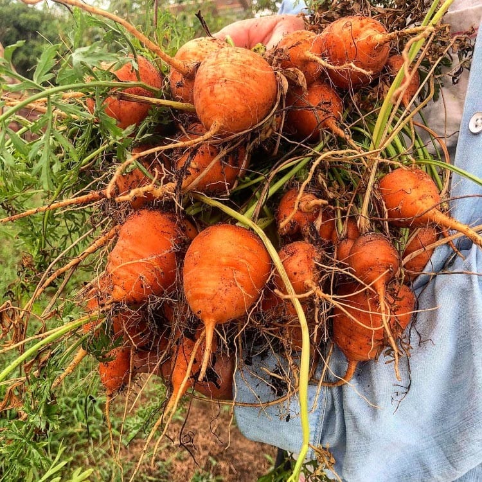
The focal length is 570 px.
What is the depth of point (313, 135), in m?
0.33
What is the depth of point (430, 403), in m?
0.30
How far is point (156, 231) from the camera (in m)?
0.31
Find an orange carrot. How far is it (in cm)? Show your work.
Location: (223, 277)
Edges: (199, 378), (236, 225)
Apparent size = √((236 − 199)² + (378 − 225)²) = 157 px
Actual size ≈ 8.2 cm
Distance = focal length × actual size / apparent size = 570 × 8.2 / 157 = 29.8 cm
